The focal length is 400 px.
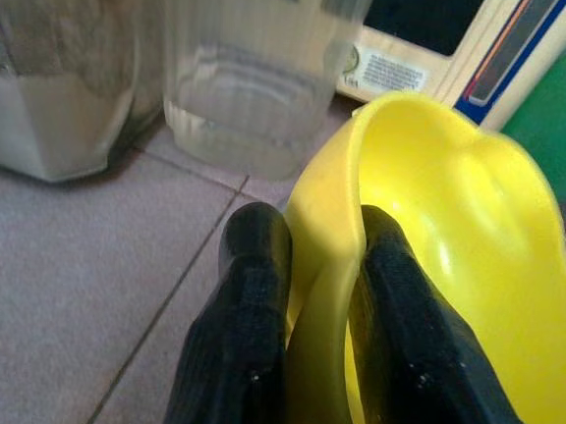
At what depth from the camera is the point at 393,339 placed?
0.059 metres

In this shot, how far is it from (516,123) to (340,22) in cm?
11.6

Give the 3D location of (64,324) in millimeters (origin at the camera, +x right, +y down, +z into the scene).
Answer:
(-81, 42, 145)

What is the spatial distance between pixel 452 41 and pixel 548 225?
104 millimetres

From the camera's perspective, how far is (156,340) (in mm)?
148

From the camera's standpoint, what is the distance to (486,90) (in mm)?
209

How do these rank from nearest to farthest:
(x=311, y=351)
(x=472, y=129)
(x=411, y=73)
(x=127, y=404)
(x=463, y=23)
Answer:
(x=311, y=351), (x=127, y=404), (x=472, y=129), (x=463, y=23), (x=411, y=73)

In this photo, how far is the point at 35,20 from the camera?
0.407ft

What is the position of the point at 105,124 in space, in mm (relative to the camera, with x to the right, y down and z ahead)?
(-77, -38, 169)

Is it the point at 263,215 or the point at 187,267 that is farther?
the point at 187,267

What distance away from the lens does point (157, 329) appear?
0.151m

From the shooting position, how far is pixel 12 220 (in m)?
0.168

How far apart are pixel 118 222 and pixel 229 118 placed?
3.03 inches

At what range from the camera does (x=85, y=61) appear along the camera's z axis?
0.475 ft

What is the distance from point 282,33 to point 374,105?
0.312 feet

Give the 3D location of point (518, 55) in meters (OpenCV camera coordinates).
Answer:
(0.117, -0.078, 0.193)

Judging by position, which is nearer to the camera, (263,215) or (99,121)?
(263,215)

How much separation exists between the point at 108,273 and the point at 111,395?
0.048 metres

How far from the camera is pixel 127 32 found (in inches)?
6.01

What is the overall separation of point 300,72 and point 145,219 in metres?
0.112

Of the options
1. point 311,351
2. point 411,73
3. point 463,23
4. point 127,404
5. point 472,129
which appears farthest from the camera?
point 411,73

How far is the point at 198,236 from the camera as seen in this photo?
18.2 cm

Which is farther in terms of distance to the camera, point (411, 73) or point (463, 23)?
point (411, 73)
